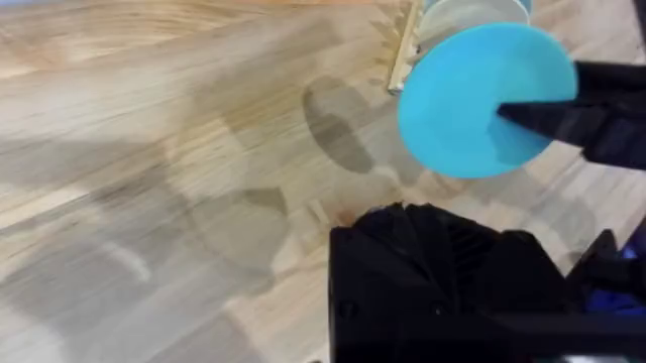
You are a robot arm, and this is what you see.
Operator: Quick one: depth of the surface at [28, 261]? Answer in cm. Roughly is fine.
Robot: Approximately 25 cm.
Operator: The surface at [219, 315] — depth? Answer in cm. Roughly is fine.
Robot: Somewhere near 32 cm.
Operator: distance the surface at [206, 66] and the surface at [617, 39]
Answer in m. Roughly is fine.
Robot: About 0.88 m, straight-line.
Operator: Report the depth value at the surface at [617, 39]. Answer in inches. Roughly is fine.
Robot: Somewhere near 30 in.
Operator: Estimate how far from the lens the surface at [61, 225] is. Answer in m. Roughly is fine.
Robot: Estimated at 0.26 m.
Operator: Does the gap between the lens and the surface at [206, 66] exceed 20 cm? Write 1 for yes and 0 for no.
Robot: 1
